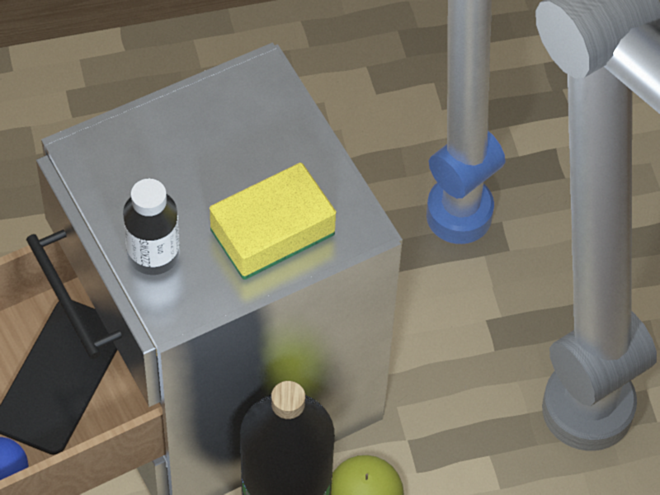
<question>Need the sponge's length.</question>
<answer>Roughly 0.10 m.</answer>
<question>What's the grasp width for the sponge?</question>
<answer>Roughly 0.07 m.</answer>
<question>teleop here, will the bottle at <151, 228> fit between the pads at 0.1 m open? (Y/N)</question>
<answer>Y.</answer>
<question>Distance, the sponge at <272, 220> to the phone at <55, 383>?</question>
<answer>Roughly 0.34 m.</answer>
